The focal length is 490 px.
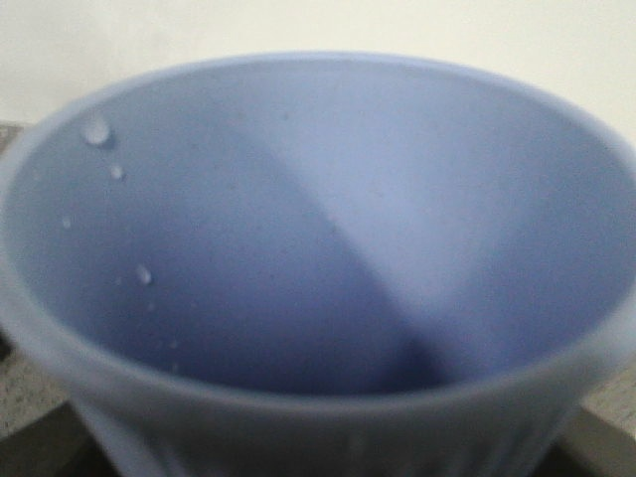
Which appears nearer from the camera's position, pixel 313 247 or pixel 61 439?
pixel 61 439

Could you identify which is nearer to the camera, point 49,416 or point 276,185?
point 49,416

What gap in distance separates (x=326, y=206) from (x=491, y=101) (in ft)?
0.146

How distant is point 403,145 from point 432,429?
7.5 cm

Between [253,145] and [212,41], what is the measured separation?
1.044 feet

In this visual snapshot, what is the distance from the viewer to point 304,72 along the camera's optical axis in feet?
0.367

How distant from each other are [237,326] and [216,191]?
3.6cm

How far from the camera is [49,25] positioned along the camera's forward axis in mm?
414

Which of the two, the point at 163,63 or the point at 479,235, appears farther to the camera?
the point at 163,63

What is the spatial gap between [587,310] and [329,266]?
6.1cm

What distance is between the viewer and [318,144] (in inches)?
4.61

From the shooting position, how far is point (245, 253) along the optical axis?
119 mm

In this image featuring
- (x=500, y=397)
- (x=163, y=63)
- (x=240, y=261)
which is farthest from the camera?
(x=163, y=63)

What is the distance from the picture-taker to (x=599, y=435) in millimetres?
71

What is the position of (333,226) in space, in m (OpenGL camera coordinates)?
(0.005, 0.000, -0.124)

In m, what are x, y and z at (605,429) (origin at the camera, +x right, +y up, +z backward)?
(0.043, -0.030, -0.072)

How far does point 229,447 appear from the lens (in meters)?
0.052

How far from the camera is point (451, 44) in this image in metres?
0.359

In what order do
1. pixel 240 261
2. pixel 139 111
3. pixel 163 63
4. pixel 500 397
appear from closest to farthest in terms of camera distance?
pixel 500 397
pixel 139 111
pixel 240 261
pixel 163 63

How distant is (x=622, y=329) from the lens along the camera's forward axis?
6.7 cm

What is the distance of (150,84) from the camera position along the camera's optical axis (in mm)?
99

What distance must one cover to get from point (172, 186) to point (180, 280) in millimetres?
22

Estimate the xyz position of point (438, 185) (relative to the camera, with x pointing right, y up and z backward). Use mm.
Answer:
(29, 10, -116)
